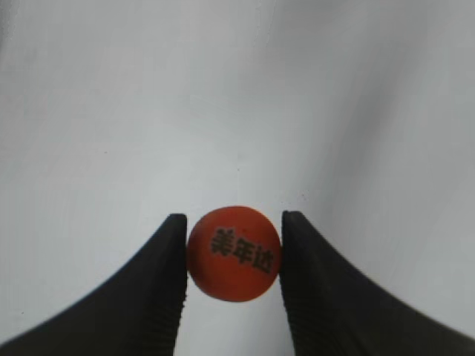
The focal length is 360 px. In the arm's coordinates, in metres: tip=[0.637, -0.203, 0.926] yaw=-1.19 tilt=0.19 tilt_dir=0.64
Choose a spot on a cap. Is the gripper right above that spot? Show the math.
Cap: at (234, 253)
Going straight down, the gripper lands at: (236, 242)
Gap right in the picture ≈ 0.000 m
Gap up in the picture ≈ 0.004 m
Picture right, in the arm's axes = (cos(yaw), sin(yaw)) = (cos(-1.19), sin(-1.19)) = (0.372, -0.928)
Picture up, in the arm's axes = (-sin(yaw), cos(yaw)) = (0.928, 0.372)
Move = gap right * picture right + gap up * picture up = 0.000 * (0.372, -0.928) + 0.004 * (0.928, 0.372) = (0.004, 0.001) m
Target = tip + move = (0.637, -0.203) + (0.004, 0.001) = (0.641, -0.202) m
Length of the move = sqrt(0.004^2 + 0.001^2) = 0.004 m
Lined up (within 0.02 m)? 0.004 < 0.02, so yes
